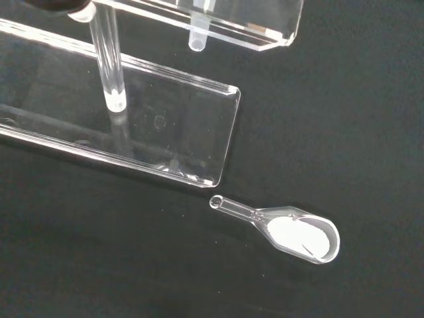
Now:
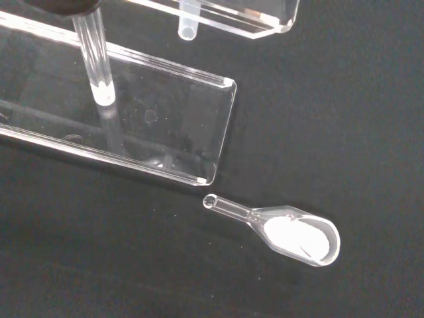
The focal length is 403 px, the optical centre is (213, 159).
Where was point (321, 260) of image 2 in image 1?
[322, 257]
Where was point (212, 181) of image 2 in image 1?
[218, 183]
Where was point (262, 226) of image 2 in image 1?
[266, 225]
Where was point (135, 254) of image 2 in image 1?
[145, 252]
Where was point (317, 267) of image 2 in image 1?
[318, 265]
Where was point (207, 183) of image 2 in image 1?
[213, 184]
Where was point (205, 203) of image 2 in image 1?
[212, 204]
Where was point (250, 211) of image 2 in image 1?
[254, 211]
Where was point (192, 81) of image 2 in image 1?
[198, 88]
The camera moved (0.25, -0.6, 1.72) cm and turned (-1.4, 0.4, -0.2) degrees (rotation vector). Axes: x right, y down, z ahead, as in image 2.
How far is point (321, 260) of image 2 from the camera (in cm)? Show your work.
Match in image 1: (322, 257)
Lens distortion: small
Corrected for the turn = (322, 257) rotated by (1.4, -0.4, 0.2) degrees = (318, 247)
Shift in y = 247 − 260 = -13 px
Pixels from centre = 247 − 159 = 88 px
Depth = (focal length × move down − pixels from centre × move ahead) / shift = (403 × (-0.6) − 88 × 1.72) / (-13) = (-241.8 − 151.36) / (-13) = -393.16 / (-13) = 30.2 cm
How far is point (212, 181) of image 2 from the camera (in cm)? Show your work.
Match in image 1: (218, 183)
Lens distortion: small
Corrected for the turn = (218, 183) rotated by (1.4, -0.4, 0.2) degrees = (215, 173)
Shift in y = 173 − 181 = -8 px, too small to triangulate
Depth ≈ 31.9 cm
